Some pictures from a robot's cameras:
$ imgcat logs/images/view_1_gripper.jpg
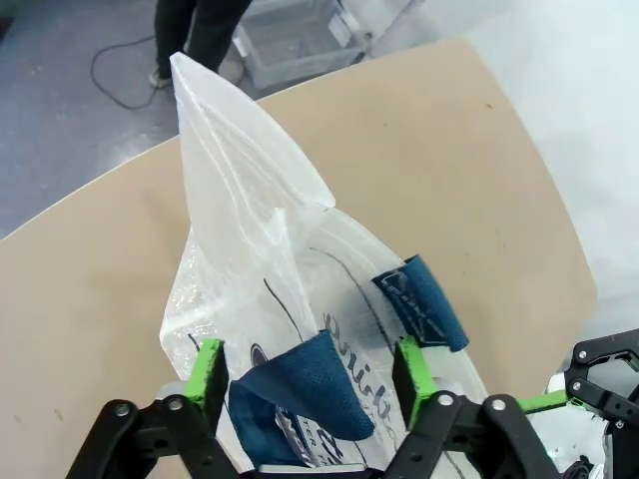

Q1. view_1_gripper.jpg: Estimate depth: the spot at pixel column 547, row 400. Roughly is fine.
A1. I'd estimate 157 mm.

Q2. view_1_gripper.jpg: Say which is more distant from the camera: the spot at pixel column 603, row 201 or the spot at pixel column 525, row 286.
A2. The spot at pixel column 603, row 201 is the more distant one.

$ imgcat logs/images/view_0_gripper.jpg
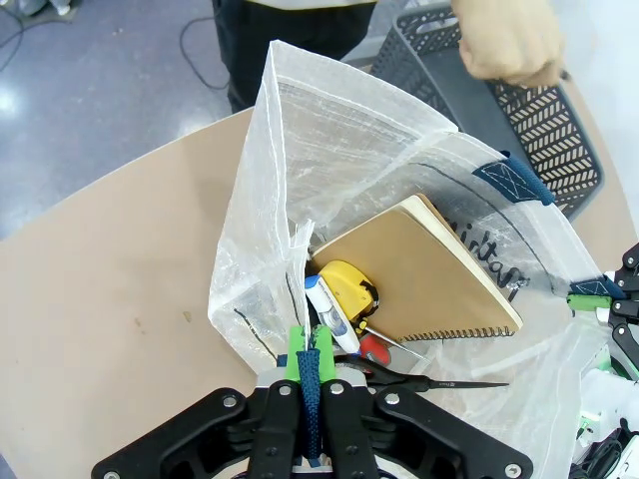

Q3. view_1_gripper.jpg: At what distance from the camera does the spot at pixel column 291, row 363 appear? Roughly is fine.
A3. Looks like 127 mm.

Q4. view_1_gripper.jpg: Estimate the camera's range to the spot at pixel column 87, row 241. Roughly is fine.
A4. The depth is 314 mm.

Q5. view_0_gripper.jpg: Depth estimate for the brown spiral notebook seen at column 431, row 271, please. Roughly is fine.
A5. I'd estimate 225 mm.

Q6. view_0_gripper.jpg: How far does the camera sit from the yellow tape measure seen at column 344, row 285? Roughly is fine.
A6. Estimated at 301 mm.

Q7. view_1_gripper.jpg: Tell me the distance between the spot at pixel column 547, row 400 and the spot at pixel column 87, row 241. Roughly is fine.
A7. ~401 mm

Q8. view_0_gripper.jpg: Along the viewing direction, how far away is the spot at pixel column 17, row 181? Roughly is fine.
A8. The spot at pixel column 17, row 181 sits about 1109 mm away.

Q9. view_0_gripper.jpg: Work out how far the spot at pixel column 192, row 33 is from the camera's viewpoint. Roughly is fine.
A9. Close to 1294 mm.

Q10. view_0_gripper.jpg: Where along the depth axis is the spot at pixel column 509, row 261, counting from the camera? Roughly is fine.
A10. The camera is 218 mm from the spot at pixel column 509, row 261.

